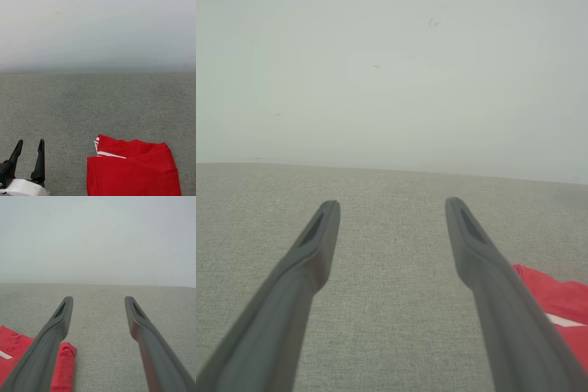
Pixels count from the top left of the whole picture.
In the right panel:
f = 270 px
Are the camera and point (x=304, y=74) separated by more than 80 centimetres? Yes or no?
No

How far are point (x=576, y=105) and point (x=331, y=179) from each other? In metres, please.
0.594 metres

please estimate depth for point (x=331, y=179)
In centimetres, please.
44.4 centimetres

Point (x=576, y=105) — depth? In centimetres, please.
60.4 centimetres

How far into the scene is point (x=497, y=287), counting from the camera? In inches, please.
2.7 inches

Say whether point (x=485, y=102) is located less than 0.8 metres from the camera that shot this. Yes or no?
Yes

